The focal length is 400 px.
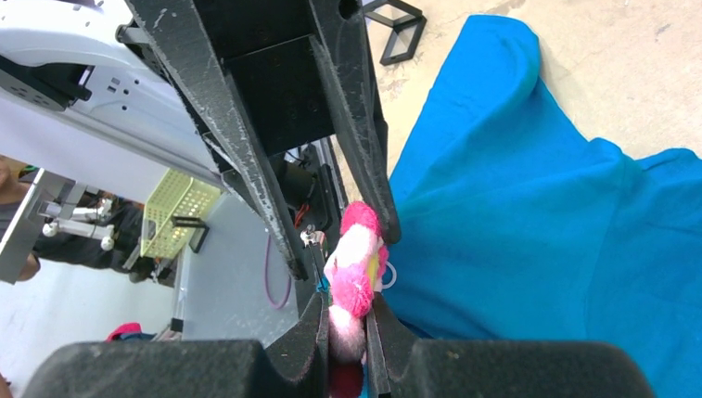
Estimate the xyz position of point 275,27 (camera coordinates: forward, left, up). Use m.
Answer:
(0.159, 0.030, 0.068)

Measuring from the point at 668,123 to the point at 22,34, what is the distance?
20.21 inches

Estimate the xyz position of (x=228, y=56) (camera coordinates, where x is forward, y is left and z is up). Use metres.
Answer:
(0.160, 0.049, 0.057)

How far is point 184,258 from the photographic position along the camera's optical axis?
105.1 cm

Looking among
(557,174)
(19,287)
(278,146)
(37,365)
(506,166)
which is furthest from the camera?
(19,287)

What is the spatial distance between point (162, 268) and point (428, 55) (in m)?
1.181

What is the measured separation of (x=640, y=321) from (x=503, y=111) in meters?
0.234

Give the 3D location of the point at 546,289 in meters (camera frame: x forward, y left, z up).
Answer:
(0.314, -0.154, -0.072)

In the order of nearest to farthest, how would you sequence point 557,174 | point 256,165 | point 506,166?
point 256,165 < point 557,174 < point 506,166

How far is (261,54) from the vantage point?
16.3 cm

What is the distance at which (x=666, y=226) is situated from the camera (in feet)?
0.883

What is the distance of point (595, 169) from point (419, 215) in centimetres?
17.1

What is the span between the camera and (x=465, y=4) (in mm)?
545

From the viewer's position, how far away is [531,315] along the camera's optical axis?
31.5 cm

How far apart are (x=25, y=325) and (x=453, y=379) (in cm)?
314.5

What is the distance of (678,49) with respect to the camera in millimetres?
310

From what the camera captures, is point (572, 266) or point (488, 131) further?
point (488, 131)

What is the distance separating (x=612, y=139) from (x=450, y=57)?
0.817ft

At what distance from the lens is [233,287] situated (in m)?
0.758

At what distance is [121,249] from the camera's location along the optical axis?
172.4 cm

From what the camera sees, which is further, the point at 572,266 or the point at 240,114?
the point at 572,266

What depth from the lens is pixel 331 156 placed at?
674 millimetres

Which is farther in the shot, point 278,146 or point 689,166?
point 689,166
